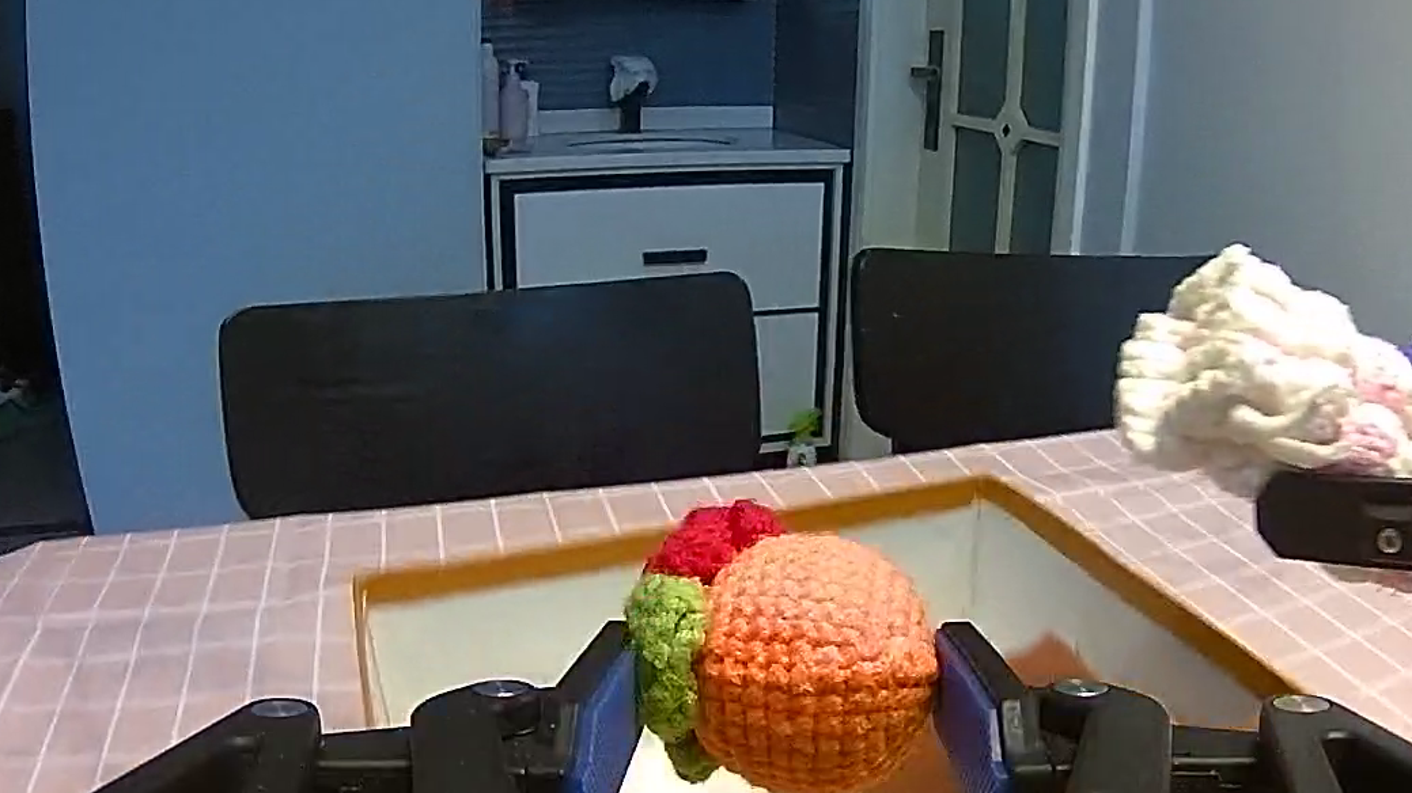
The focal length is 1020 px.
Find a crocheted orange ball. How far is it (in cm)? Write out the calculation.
Position in the image: (813, 666)
Opposite edges: (703, 645), (932, 691)
Apparent span = √((932 - 703)² + (691 - 645)²) = 234 px
True span ≈ 3.1 cm
Depth = focal length · true span / apparent span = 1020 · 3.1 / 234 = 13.5 cm
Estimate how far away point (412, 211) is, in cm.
177.1
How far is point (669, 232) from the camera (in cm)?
203.9
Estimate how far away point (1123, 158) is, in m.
1.317
